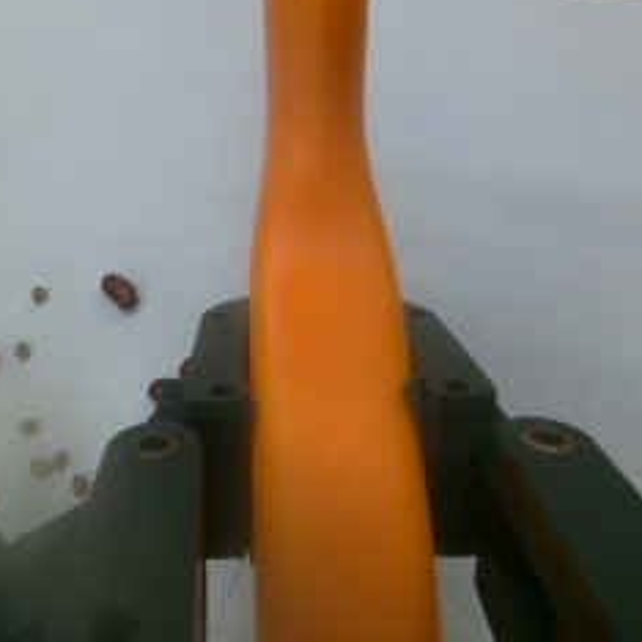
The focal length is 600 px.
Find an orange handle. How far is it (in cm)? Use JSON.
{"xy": [344, 552], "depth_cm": 7.1}
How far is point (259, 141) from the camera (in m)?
0.222
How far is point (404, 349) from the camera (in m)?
0.086
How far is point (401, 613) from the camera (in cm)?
6.8
